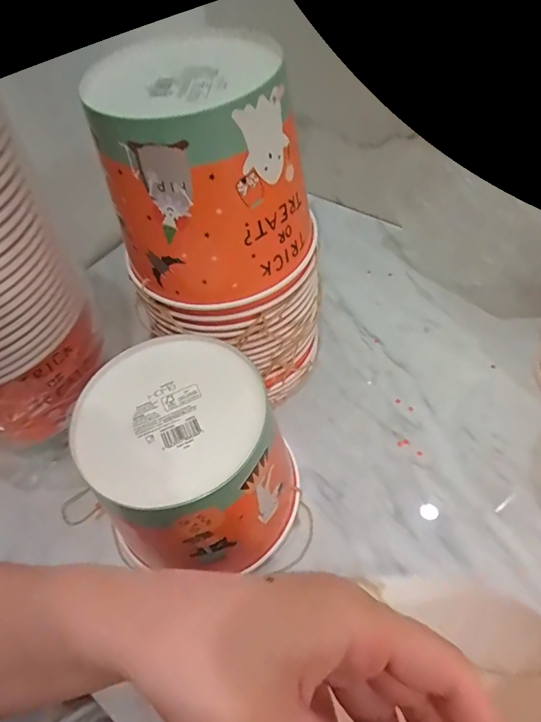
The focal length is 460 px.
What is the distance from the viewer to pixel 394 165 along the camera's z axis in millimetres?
545

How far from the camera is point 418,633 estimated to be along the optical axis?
6.53 inches

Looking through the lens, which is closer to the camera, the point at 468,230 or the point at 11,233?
the point at 11,233

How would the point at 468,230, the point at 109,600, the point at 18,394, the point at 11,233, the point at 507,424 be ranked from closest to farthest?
1. the point at 109,600
2. the point at 11,233
3. the point at 18,394
4. the point at 507,424
5. the point at 468,230

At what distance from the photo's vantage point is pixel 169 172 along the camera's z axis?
0.881 ft

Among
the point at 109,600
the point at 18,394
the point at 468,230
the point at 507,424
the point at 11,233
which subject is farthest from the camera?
the point at 468,230

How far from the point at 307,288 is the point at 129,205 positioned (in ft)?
0.537

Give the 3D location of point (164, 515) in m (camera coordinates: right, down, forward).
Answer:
(-0.063, 0.092, 0.271)

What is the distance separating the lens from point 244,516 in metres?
0.310

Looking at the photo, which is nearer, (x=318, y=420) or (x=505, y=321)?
(x=318, y=420)

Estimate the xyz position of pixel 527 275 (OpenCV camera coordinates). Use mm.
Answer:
(258, -86, 457)

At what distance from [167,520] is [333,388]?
242 mm

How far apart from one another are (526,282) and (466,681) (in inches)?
15.84

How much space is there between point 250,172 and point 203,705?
26.5 centimetres

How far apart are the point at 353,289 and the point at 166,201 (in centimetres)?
31.3

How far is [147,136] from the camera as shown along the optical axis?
258mm

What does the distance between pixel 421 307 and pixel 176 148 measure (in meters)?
0.357

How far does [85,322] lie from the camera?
0.384 metres

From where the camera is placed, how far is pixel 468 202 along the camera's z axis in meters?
0.477

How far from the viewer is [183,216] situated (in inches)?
11.41

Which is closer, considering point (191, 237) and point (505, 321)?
point (191, 237)

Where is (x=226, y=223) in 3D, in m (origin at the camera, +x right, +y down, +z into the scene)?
(-0.029, -0.090, 0.297)

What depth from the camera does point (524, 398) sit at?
0.450 meters
